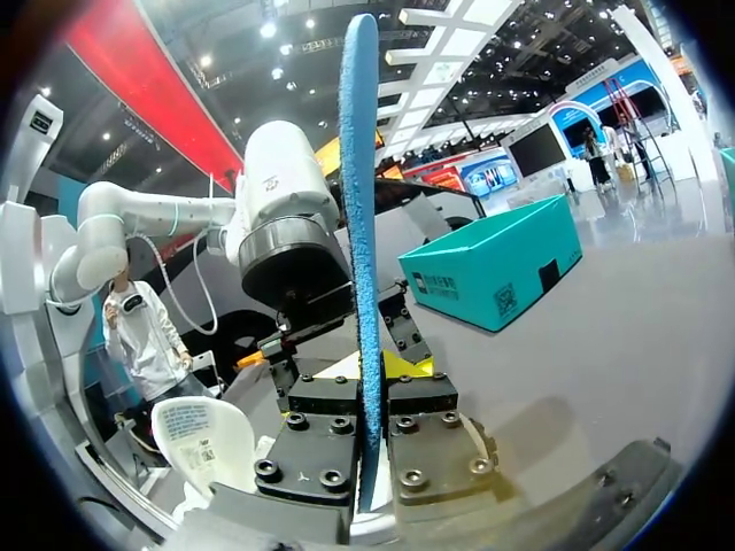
The depth of the point at [509, 95] exceeds that of the point at [248, 78] by 2.3 metres.
Checking the point at [176, 313] against the point at [445, 150], the farther from the camera turns out to be the point at [445, 150].
The point at [451, 167] lies at roughly 7.4 metres from the camera.
The point at [267, 316] appears at a camera distance of 2.4 metres.
Seen from the camera, the point at [450, 177] lies at a depth of 7.4 metres.
The real-world distance between the point at [451, 167] and the point at [445, 150] is approximately 0.8 metres.
Straight-line distance, the point at [176, 313] to the point at [450, 177]: 7.9 metres.
